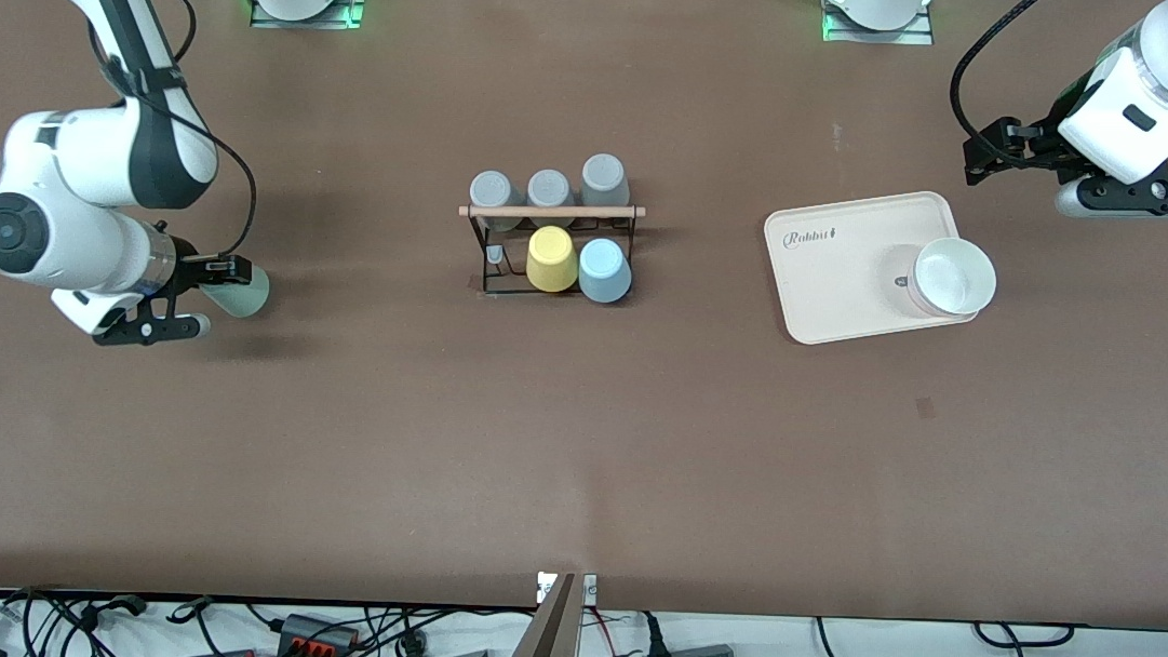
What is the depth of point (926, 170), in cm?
116.8
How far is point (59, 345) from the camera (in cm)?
108.3
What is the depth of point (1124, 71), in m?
0.490
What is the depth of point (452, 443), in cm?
102.9
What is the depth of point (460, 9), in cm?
128.1
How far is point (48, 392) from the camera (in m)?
1.057
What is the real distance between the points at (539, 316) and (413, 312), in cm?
19.7
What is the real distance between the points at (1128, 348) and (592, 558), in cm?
87.3
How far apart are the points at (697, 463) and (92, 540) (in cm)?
86.2
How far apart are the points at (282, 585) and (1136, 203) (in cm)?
105.0
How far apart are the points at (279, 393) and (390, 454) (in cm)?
19.5
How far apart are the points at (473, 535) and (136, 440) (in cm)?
51.7
